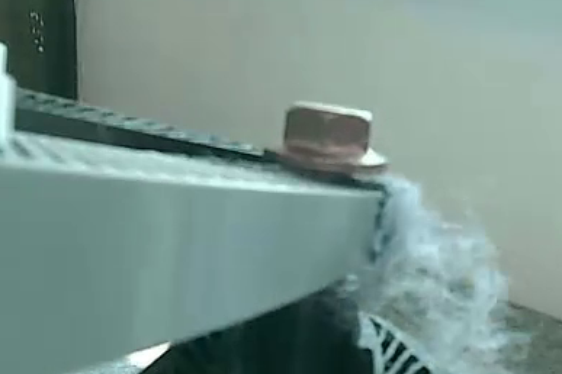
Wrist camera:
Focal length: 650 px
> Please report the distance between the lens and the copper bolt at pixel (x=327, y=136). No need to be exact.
Roughly 11cm.
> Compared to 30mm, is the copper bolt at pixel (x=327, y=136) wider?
No.
